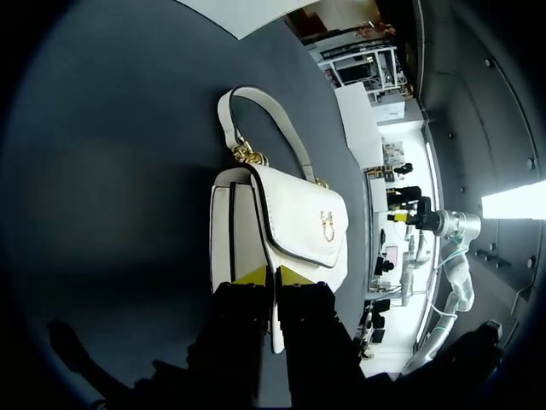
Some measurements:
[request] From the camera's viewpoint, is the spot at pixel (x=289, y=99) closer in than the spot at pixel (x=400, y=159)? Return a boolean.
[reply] True
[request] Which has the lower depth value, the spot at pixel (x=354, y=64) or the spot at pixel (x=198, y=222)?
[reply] spot at pixel (x=198, y=222)
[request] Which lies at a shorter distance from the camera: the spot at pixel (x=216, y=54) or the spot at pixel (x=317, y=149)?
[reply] spot at pixel (x=216, y=54)
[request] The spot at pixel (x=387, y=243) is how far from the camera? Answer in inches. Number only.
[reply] 173.9
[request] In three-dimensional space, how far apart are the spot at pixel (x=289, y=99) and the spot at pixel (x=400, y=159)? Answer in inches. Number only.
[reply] 239.5
